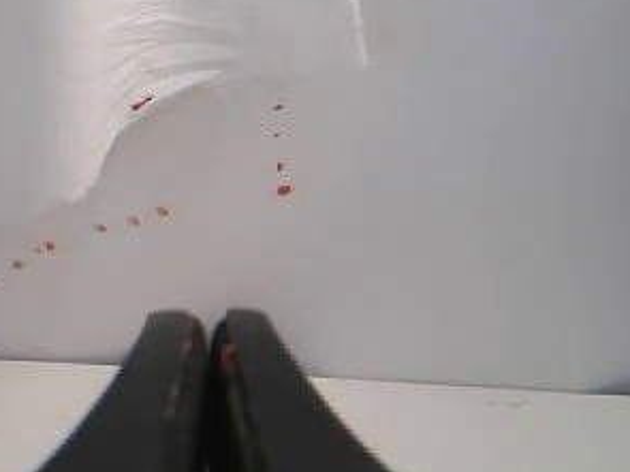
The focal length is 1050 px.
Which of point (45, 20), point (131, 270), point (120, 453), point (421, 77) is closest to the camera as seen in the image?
point (120, 453)

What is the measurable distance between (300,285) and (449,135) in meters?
0.143

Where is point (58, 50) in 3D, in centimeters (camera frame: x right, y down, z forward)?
(-14.0, -10.1, 56.0)

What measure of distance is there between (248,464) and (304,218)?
59.1cm

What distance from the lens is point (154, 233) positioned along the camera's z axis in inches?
26.87

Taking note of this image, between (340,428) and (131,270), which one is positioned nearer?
(340,428)

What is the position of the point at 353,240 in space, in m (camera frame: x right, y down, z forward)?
(0.024, 0.002, 0.681)

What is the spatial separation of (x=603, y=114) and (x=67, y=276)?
35.3 cm

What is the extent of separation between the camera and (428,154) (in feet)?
2.123

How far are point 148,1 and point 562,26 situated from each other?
0.231 meters

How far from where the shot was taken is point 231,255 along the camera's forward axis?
0.690 metres

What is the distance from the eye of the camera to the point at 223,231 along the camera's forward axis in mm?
681

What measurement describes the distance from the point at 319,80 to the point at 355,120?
0.035m

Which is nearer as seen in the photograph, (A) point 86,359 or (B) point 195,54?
(B) point 195,54

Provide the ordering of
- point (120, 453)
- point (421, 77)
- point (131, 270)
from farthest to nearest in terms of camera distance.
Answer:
point (131, 270) > point (421, 77) > point (120, 453)

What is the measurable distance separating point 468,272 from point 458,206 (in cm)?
4.9

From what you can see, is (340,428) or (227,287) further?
(227,287)

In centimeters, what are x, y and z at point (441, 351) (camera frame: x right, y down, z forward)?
(8.2, 7.6, 72.5)

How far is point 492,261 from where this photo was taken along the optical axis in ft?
2.251

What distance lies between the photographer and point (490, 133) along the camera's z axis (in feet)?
2.094

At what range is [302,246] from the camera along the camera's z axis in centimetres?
68.5

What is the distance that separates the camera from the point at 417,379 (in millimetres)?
737

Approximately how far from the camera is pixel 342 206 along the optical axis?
0.668m
